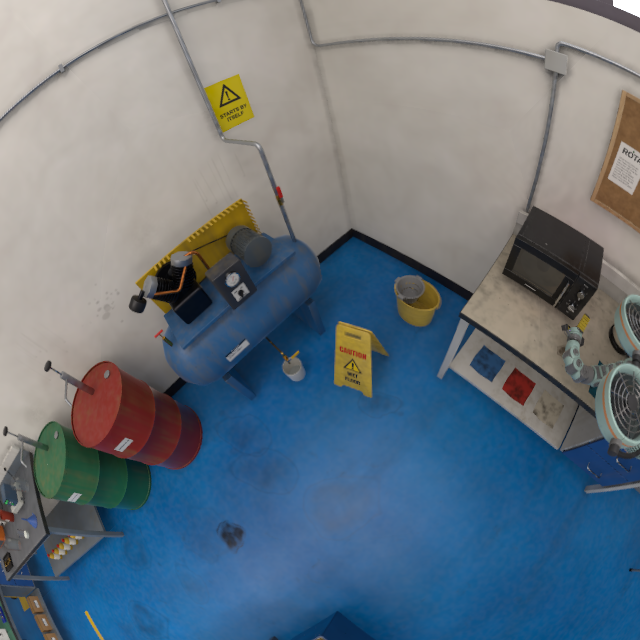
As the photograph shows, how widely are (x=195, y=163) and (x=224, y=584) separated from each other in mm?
2825

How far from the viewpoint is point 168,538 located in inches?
59.64

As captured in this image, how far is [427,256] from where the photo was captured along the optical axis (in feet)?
7.17

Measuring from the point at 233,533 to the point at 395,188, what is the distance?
9.183 ft

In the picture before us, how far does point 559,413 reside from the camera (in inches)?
51.15

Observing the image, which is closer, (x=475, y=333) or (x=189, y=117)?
(x=189, y=117)

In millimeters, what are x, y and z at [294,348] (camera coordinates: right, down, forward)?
(-206, 231, 2252)

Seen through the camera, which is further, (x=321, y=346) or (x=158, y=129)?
(x=321, y=346)

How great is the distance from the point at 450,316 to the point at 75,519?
3982 mm

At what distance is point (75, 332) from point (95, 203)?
32.72 inches

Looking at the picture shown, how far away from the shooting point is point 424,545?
1.26m

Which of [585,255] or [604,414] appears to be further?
[585,255]

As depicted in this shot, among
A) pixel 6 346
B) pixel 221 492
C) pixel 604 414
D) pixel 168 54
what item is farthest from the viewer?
pixel 221 492

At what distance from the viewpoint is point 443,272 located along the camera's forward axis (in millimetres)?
2164

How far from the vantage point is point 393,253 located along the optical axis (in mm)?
2517

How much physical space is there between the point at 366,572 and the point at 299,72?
3.30 m

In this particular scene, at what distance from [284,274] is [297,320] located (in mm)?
821

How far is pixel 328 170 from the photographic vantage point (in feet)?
6.89

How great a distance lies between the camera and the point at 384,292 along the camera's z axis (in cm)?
236.6

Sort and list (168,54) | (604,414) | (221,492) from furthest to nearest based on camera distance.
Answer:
(221,492) → (168,54) → (604,414)

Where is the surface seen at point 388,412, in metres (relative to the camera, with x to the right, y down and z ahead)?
(0.471, 0.636, 1.815)

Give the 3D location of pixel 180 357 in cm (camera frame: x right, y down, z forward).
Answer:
(-78.6, 21.1, 143.4)

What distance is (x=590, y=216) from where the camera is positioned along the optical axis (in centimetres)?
87.4
